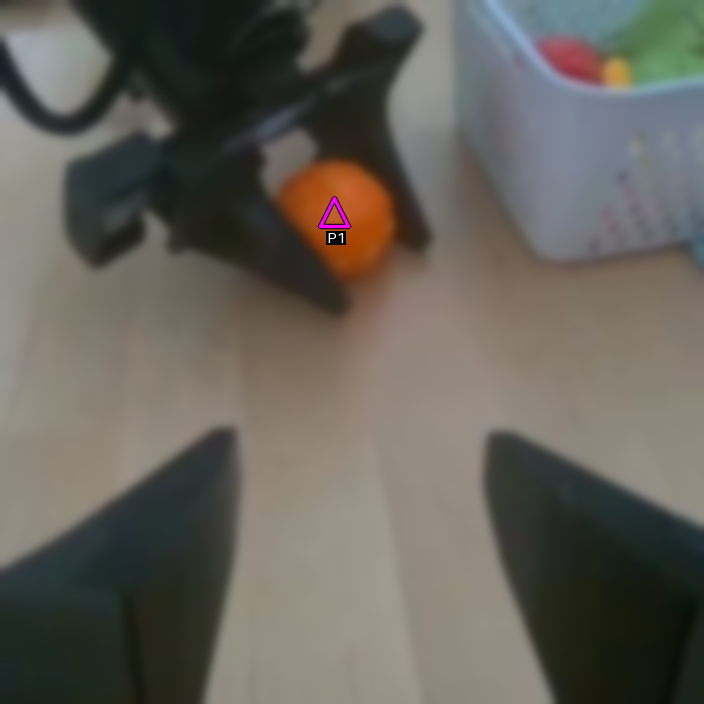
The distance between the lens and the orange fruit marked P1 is 26 centimeters.
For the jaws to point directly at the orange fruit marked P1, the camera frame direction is up.
